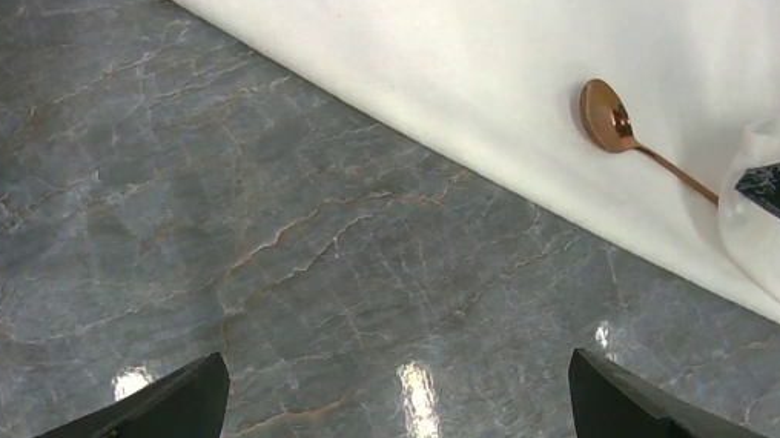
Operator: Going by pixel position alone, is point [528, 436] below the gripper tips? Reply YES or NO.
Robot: YES
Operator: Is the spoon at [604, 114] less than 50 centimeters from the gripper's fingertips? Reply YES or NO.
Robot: YES
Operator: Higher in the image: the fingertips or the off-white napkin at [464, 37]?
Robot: the off-white napkin at [464, 37]
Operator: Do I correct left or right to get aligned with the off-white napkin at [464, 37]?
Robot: right
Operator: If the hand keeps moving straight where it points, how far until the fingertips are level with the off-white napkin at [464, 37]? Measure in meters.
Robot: 0.28 meters
